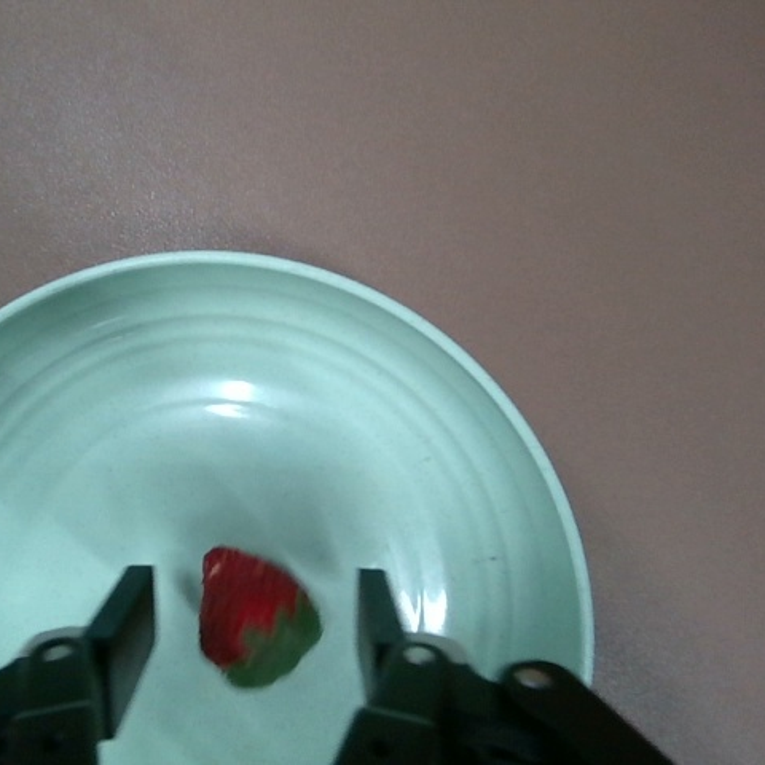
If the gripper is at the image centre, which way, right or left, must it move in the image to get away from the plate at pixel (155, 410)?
Right.
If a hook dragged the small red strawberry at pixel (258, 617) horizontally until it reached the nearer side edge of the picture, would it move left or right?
Left.
